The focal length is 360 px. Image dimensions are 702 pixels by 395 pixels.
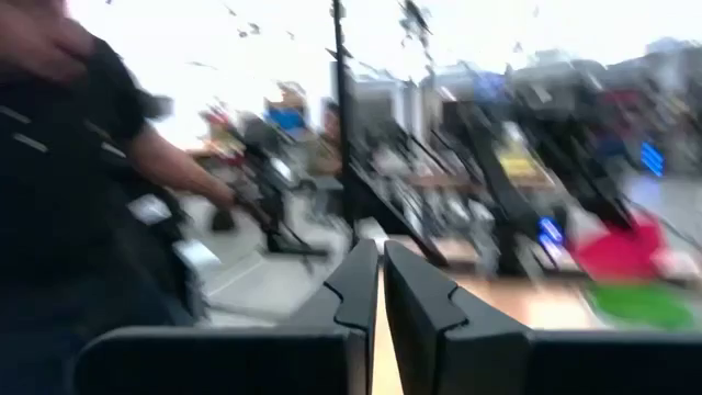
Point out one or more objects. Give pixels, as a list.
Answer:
- person (66, 165)

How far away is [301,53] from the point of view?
3.848 metres

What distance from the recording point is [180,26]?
3.693 m

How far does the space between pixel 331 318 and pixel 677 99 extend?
6042 mm

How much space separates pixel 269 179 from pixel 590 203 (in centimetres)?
69.8

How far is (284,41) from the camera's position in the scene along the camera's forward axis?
3.806 metres

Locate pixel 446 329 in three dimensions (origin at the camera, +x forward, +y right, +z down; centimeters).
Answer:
(6.0, 1.7, 2.2)

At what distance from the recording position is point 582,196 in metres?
0.527

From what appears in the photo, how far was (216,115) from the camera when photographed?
3.983m

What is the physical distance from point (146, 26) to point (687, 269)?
4.470 meters

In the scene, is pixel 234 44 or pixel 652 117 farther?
pixel 652 117

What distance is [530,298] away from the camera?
0.698m

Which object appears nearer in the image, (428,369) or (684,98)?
(428,369)

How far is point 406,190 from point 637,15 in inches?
154.05

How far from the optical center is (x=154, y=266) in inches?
54.11

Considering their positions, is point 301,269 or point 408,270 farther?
point 301,269

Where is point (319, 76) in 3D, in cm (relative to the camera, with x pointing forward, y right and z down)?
(393.1, -32.5, -133.9)

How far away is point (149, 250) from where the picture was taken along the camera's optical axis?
135.2cm
